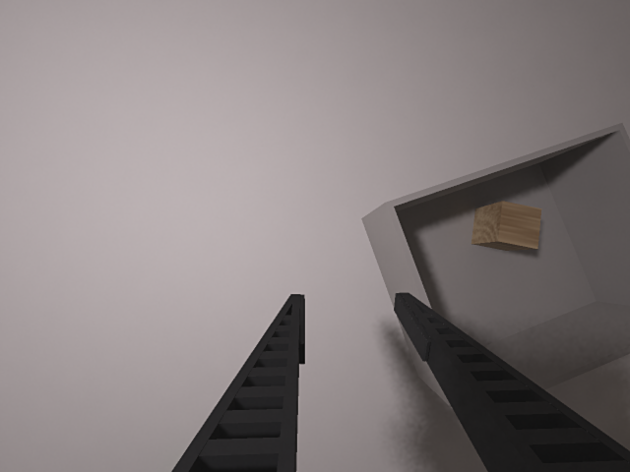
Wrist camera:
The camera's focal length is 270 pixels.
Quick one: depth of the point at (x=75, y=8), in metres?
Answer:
0.260 metres
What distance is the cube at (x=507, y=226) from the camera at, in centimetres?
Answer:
22.5 centimetres
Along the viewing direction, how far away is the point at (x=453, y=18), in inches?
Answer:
11.2 inches
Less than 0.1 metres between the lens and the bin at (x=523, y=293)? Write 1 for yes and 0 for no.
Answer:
0
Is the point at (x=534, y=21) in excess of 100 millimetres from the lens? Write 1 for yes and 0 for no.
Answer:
1
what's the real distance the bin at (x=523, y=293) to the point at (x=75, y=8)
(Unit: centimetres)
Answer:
51.6 centimetres
